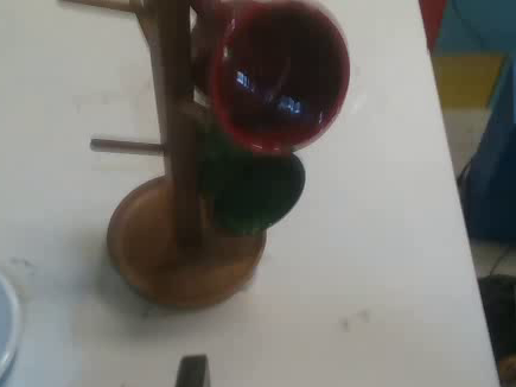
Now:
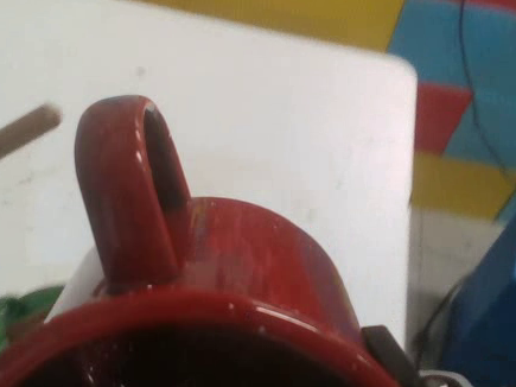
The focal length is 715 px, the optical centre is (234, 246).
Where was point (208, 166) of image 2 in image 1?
hidden
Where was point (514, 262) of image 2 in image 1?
[512, 114]
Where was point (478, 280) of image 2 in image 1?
[485, 145]
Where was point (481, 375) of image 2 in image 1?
[502, 225]
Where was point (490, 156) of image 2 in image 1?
[473, 44]
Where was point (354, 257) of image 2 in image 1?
[395, 92]
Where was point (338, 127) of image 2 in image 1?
[360, 8]
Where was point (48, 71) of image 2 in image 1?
hidden
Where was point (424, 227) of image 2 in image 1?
hidden
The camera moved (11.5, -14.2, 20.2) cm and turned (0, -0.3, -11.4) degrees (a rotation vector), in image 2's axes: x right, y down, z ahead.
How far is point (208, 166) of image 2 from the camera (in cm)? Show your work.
Match in image 1: hidden, so can't triangulate
Depth ≈ 63.7 cm
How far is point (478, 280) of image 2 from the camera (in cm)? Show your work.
Match in image 1: (485, 145)
Lens distortion: small
Corrected for the turn = (485, 145) rotated by (0, 0.3, 11.4) degrees = (504, 197)
Disparity in y = 197 - 280 = -83 px
Pixels from centre = 197 - 246 = -49 px
Depth = (focal length · move down - pixels from centre · move ahead) / disparity = (715 · (-14.2) - (-49) · 20.2) / (-83) = (-10153 - (-989.8)) / (-83) = -9163.2 / (-83) = 110.4 cm
